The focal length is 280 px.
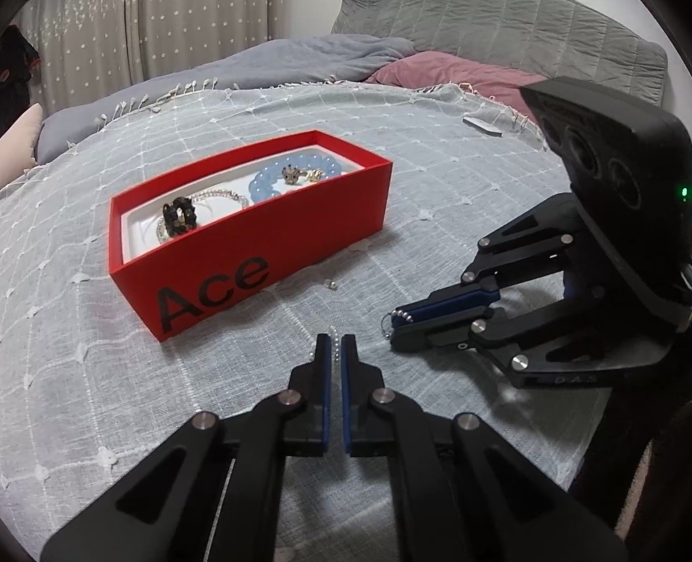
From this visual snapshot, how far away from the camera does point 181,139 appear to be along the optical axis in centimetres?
33.7

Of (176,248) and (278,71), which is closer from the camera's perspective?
(176,248)

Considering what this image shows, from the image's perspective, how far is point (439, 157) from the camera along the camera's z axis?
32.6 centimetres

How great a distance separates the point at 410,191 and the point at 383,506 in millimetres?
250

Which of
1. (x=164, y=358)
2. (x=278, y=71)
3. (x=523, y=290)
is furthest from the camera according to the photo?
(x=278, y=71)

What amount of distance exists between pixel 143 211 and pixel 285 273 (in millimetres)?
113

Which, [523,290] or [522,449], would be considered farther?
[523,290]

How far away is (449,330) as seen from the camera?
12.6 centimetres

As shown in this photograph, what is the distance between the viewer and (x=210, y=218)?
15.4 centimetres

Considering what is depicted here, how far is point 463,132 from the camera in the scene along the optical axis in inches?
17.84

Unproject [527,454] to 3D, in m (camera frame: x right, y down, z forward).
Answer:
(0.096, 0.091, 0.098)

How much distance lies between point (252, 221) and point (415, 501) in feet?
0.421

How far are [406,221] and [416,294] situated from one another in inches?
2.98

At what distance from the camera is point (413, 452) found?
0.058m

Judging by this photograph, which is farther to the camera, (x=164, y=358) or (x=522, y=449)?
(x=164, y=358)

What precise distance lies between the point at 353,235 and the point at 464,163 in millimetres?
242

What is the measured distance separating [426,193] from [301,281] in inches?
6.34

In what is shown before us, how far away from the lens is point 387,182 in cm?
17.9

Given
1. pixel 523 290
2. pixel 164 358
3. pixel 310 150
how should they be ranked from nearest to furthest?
pixel 164 358, pixel 523 290, pixel 310 150

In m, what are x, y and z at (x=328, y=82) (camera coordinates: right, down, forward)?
(-0.049, -0.635, 0.714)

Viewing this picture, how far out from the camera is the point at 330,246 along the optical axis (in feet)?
0.594

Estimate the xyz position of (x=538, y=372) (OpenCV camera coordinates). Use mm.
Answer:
(75, 36, 83)

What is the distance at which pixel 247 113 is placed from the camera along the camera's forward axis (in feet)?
1.402
